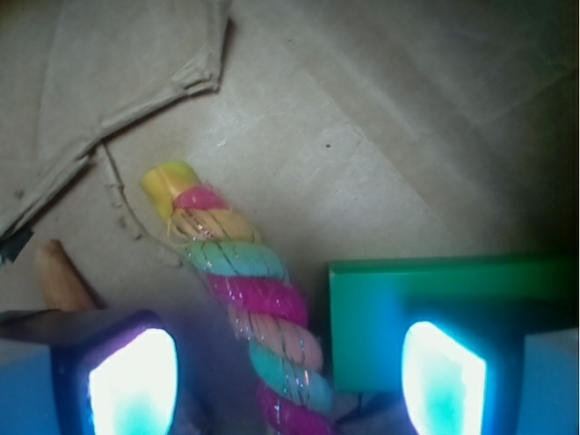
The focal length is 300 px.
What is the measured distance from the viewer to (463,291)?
69 mm

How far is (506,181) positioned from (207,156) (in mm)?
76

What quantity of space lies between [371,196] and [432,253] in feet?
0.069

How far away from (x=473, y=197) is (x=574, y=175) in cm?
3.0

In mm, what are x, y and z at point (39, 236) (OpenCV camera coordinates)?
(-67, 4, 81)

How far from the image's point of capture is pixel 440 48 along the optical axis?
0.235ft

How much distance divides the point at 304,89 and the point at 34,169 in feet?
0.258

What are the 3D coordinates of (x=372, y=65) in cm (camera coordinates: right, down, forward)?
(2.4, -4.0, 7.4)

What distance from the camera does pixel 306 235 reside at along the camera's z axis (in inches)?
2.98

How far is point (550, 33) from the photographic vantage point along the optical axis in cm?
7.0

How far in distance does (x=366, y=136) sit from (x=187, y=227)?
49mm

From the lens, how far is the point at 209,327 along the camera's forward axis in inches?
3.05

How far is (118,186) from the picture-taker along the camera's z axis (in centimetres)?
7.9

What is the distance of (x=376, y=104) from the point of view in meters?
0.074

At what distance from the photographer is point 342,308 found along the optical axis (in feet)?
0.227

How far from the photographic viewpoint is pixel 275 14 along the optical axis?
0.248ft

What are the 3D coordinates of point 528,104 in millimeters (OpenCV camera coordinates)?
(65, -30, 70)

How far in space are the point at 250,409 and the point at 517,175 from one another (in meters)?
0.091
